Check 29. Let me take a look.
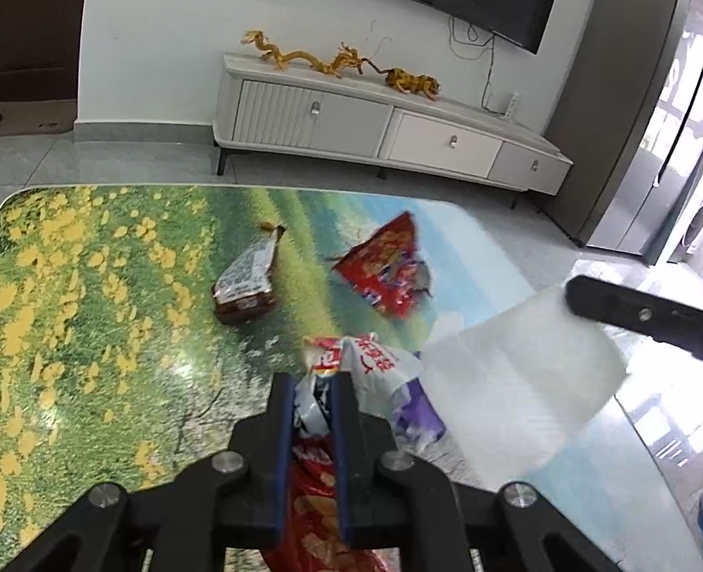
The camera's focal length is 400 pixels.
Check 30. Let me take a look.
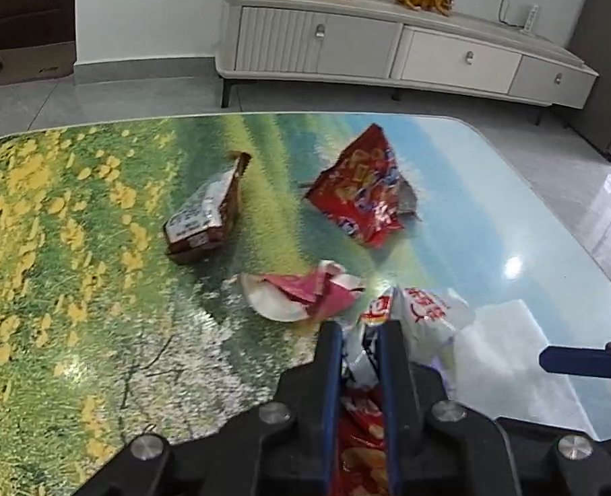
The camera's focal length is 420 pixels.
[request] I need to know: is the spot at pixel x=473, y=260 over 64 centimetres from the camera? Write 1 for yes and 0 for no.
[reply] 0
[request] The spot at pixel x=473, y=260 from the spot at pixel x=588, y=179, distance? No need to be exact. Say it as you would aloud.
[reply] one hundred sixty-three centimetres
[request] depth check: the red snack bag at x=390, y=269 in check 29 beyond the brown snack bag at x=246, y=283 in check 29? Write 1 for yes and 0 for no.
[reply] 1
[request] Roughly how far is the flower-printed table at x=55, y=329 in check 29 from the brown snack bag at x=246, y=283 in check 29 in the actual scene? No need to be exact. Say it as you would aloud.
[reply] fourteen centimetres
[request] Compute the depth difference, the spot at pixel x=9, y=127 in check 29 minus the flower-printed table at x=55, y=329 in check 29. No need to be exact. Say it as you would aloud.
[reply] one hundred four centimetres
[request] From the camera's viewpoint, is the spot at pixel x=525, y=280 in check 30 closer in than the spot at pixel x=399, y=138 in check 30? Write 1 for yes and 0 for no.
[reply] 1
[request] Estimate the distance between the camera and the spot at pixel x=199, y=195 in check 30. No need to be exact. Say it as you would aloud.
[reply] twenty-seven centimetres
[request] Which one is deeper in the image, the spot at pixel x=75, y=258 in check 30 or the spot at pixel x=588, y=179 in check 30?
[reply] the spot at pixel x=588, y=179 in check 30
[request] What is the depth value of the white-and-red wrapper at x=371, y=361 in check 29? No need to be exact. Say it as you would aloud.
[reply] fourteen centimetres
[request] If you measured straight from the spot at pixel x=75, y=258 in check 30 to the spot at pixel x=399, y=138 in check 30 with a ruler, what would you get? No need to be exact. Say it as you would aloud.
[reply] thirty-three centimetres
